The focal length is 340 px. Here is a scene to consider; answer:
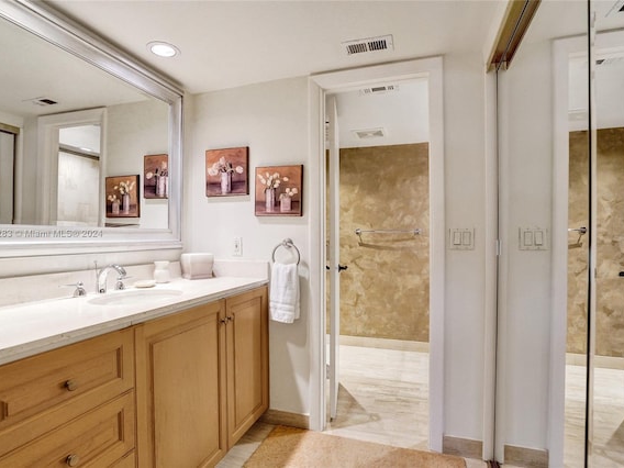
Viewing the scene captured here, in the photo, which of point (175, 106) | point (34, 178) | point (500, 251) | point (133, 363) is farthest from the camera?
point (175, 106)

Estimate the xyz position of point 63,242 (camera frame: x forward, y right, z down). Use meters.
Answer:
(1.51, -1.09, 0.04)

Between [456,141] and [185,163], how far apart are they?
1647 mm

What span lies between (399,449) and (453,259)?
1070 millimetres

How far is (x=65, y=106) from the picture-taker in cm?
156

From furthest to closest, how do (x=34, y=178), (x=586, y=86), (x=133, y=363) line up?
(x=34, y=178) > (x=133, y=363) > (x=586, y=86)

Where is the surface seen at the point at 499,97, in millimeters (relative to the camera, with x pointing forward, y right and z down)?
(1723, 943, -689)

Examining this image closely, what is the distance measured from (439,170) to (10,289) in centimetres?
197

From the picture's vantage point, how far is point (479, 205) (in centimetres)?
178

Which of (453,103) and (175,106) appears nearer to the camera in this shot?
(453,103)

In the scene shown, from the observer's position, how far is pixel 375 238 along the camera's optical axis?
140 inches

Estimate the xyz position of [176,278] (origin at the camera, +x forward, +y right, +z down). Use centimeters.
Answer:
(211, -83, 27)

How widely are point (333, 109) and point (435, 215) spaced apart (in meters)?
0.92

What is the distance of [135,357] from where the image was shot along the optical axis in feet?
3.80

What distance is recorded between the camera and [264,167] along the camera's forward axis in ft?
6.91

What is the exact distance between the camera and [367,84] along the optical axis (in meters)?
1.96

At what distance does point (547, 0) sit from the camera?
119 centimetres

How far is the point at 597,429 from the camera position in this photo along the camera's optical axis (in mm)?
898

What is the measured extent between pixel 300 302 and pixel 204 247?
0.74 meters

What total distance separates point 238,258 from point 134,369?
3.52 feet

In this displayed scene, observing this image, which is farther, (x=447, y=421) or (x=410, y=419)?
(x=410, y=419)

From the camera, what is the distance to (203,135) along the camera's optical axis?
89.2 inches

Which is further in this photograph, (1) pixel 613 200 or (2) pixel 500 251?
(2) pixel 500 251
